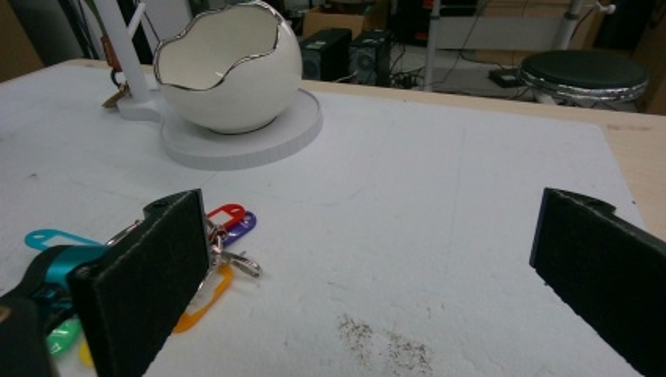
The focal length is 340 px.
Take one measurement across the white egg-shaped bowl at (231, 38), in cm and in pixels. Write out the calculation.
Real size ≈ 12.5 cm
Edge pixels: (168, 101), (296, 37)
Size in pixels = sqrt((296 - 168)^2 + (101 - 37)^2) = 143 px
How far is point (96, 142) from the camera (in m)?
0.358
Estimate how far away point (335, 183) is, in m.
0.282
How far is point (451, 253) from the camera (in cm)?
21.7
